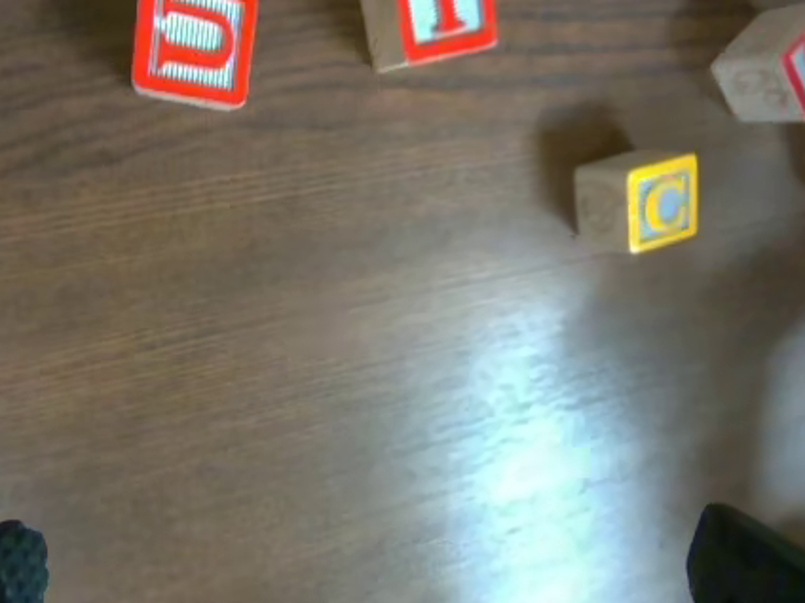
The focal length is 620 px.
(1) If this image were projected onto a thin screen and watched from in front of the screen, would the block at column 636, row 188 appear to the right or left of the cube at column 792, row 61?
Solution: left
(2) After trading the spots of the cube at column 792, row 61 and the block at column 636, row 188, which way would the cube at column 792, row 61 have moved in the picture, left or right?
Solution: left
